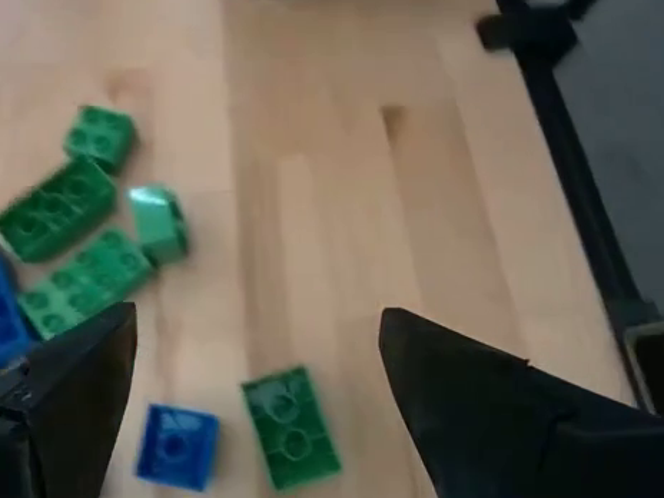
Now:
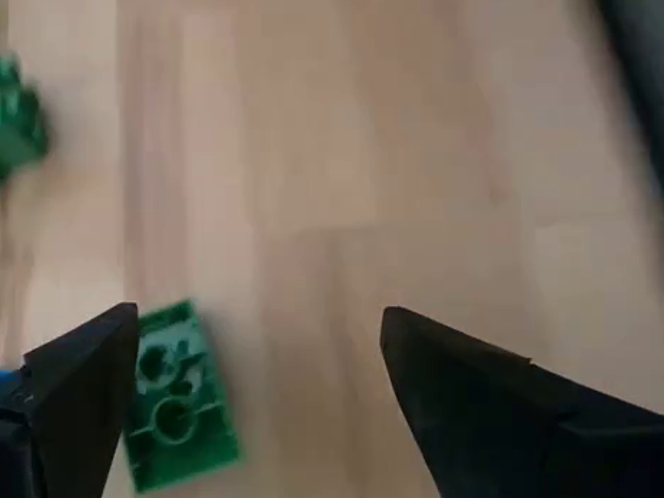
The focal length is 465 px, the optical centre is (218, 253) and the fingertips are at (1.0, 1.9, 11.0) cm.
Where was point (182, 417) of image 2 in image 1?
[300, 443]
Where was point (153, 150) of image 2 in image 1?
[262, 257]
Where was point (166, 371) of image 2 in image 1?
[290, 412]
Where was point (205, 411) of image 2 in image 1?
[316, 439]
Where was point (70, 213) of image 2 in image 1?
[205, 301]
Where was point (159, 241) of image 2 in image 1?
[270, 323]
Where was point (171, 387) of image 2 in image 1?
[293, 422]
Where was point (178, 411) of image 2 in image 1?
[297, 438]
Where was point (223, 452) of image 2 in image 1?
[329, 465]
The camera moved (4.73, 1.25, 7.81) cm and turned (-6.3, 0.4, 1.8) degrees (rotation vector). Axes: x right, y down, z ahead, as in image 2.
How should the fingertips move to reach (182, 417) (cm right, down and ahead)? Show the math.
In image 1: (300, 443)
Lens distortion: small
Without the rotation = (300, 443) rotated by (6.3, -0.4, -1.8) degrees = (299, 383)
Parallax in x = 299 − 182 = 117 px
Pixels from centre = 299 − 218 = 81 px
Depth = (focal length × move right − pixels from centre × move ahead) / parallax = (465 × 4.73 − 81 × 7.81) / 117 = (2199.45 − 632.61) / 117 = 1566.84 / 117 = 13.4 cm
Right of the camera = (x − centre x) × depth / focal length = (182 − 218) × 13.4 / 465 = -1.0 cm
Down from the camera = (y − centre y) × depth / focal length = (417 − 253) × 13.4 / 465 = 4.7 cm
From the fingertips = (right, down, depth) − fingertips = (-1.0, 4.7, 13.4) − (1.0, 1.9, 11.0) = (-2.0, 2.8, 2.4) cm
Would closing now pinch that exact spot? no
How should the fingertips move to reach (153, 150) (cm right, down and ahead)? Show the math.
In image 1: (262, 257)
Lens distortion: small
Without the rotation = (262, 257) rotated by (6.3, -0.4, -1.8) degrees = (258, 204)
Parallax in x = 258 − 153 = 105 px
Pixels from centre = 258 − 218 = 40 px
Depth = (focal length × move right − pixels from centre × move ahead) / parallax = (465 × 4.73 − 40 × 7.81) / 105 = (2199.45 − 312.4) / 105 = 1887.05 / 105 = 18.0 cm
Right of the camera = (x − centre x) × depth / focal length = (153 − 218) × 18.0 / 465 = -2.5 cm
Down from the camera = (y − centre y) × depth / focal length = (150 − 253) × 18.0 / 465 = -4.0 cm
From the fingertips = (right, down, depth) − fingertips = (-2.5, -4.0, 18.0) − (1.0, 1.9, 11.0) = (-3.5, -5.9, 7.0) cm
Would closing now pinch that exact spot? no
